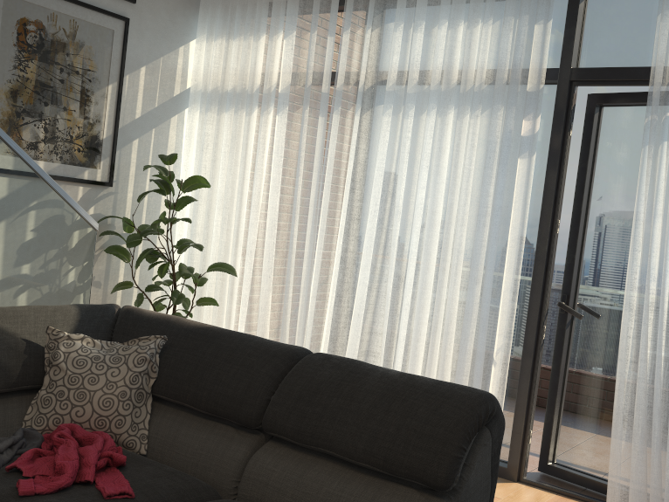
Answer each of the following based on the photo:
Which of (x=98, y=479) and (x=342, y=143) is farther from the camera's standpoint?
(x=342, y=143)

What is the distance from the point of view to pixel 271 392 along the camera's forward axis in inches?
94.1

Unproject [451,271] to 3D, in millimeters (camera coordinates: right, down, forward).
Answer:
(575, 99, 3813)

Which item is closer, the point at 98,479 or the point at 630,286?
the point at 98,479

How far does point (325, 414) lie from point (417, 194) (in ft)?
6.41

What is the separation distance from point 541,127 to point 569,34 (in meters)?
0.46

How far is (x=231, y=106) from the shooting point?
471 centimetres

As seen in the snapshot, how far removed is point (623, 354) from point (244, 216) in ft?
7.86

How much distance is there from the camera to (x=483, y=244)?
375 cm

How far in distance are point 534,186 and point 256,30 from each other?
6.18 feet

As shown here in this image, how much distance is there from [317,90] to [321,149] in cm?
39

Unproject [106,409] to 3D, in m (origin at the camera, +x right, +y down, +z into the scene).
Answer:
(-0.73, 0.51, 2.47)

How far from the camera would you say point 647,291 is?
3.14 meters

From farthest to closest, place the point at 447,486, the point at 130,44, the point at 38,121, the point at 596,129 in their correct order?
the point at 130,44 → the point at 38,121 → the point at 596,129 → the point at 447,486

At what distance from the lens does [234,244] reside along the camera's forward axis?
15.2 ft

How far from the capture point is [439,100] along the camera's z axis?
12.9ft

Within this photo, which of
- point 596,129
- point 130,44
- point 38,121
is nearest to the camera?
point 596,129

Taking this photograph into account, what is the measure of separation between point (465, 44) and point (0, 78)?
7.71 ft

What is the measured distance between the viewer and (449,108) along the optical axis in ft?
12.8

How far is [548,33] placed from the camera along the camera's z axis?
3.62 m

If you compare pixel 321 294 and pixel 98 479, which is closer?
pixel 98 479

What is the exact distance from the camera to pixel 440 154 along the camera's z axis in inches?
154

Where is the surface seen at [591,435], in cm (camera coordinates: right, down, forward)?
(129, 92, 384)
